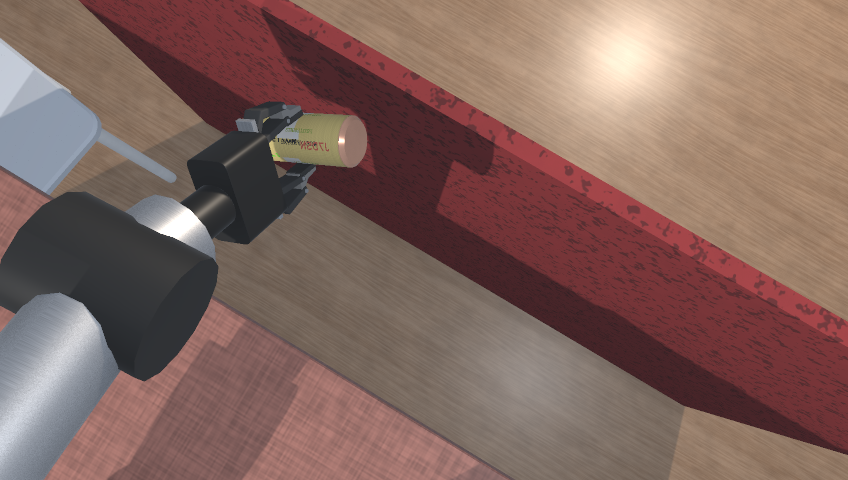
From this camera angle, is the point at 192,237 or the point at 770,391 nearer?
the point at 192,237

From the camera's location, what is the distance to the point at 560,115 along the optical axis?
1832 millimetres

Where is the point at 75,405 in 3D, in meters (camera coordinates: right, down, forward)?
(-0.236, 0.112, 0.450)

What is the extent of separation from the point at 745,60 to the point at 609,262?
1384mm

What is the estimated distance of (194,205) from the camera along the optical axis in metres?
0.568

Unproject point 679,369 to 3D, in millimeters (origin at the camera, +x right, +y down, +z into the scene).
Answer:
(467, 237, 1215)

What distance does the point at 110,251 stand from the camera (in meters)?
0.472

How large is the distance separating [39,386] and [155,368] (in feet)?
0.304

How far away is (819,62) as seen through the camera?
1.858 metres

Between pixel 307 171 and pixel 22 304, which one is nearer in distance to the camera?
pixel 22 304

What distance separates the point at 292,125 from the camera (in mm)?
684

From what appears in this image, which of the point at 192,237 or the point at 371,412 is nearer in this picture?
the point at 192,237

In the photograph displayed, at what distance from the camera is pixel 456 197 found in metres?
0.910

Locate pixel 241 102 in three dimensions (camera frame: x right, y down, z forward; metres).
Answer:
(-0.322, -0.243, 1.175)

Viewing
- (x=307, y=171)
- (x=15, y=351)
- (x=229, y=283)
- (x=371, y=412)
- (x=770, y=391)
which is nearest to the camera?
(x=15, y=351)

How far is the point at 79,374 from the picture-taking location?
0.451 metres

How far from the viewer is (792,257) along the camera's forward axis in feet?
5.862

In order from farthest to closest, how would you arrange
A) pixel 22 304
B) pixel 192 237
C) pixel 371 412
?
pixel 371 412, pixel 192 237, pixel 22 304

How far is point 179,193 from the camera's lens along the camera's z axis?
179.4 centimetres

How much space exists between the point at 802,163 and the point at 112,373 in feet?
6.122

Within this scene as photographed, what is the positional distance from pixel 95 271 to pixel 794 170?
1.849 meters

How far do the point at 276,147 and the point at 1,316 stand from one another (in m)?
0.483

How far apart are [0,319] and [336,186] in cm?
77.5
